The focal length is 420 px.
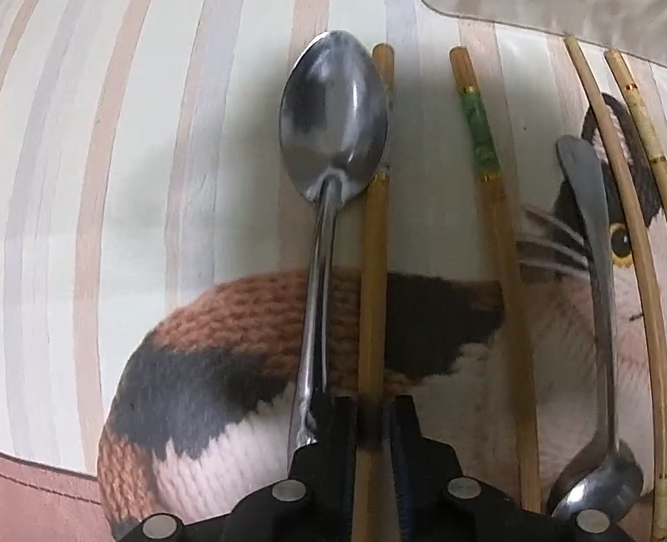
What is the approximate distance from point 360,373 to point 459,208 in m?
0.062

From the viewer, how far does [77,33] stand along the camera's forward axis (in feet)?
0.484

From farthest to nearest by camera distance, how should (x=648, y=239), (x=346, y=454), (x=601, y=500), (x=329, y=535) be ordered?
(x=648, y=239)
(x=601, y=500)
(x=346, y=454)
(x=329, y=535)

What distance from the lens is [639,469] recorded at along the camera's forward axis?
0.111m

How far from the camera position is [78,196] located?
138 mm

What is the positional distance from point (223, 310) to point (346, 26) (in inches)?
4.48

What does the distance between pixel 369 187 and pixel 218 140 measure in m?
0.055

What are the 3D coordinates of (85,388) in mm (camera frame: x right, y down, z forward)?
(-91, 41, 130)

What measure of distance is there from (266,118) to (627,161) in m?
0.139

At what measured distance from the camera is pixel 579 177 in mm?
131

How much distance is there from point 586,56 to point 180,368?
201 millimetres

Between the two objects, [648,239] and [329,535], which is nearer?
[329,535]

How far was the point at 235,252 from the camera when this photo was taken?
0.133 metres

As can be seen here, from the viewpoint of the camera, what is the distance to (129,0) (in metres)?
0.148

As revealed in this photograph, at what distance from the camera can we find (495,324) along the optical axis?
128 millimetres

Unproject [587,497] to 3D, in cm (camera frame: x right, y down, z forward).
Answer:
(8.7, 7.7, 10.9)

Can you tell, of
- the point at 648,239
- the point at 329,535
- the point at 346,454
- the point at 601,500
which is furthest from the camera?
the point at 648,239

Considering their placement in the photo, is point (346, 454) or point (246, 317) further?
point (246, 317)

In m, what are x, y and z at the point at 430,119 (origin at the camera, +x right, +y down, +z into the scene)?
(0.033, -0.053, 0.136)

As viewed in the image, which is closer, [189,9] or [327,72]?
[327,72]

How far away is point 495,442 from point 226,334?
9.5 centimetres

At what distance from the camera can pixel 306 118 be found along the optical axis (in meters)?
0.119

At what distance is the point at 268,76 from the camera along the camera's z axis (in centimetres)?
14.0
